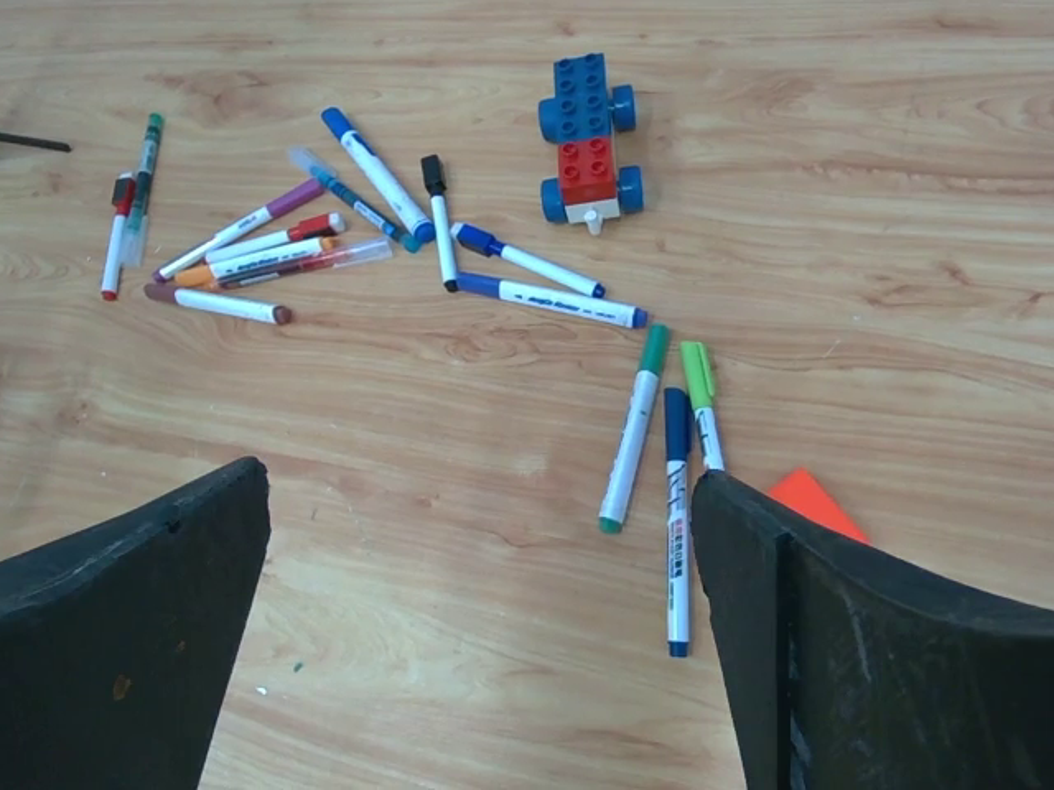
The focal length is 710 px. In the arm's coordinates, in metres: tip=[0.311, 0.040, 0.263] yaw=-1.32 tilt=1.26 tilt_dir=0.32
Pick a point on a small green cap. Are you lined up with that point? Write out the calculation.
Small green cap: at (690, 349)
Spot straight below the gripper: (604, 592)
Offset right in the picture ≈ 0.057 m
Offset up in the picture ≈ 0.128 m
Picture right, in the arm's axes = (cos(yaw), sin(yaw)) = (cos(-1.32), sin(-1.32)) = (0.248, -0.969)
Picture up, in the arm's axes = (-sin(yaw), cos(yaw)) = (0.969, 0.248)
Move = offset right · picture right + offset up · picture up = 0.057 · (0.248, -0.969) + 0.128 · (0.969, 0.248) = (0.138, -0.023) m
Goal = tip + move = (0.311, 0.040) + (0.138, -0.023) = (0.449, 0.017) m
Length of the move = √(0.138² + (-0.023)²) = 0.140 m
Lined up (within 0.02 m)? 0.140 ≥ 0.02, so no
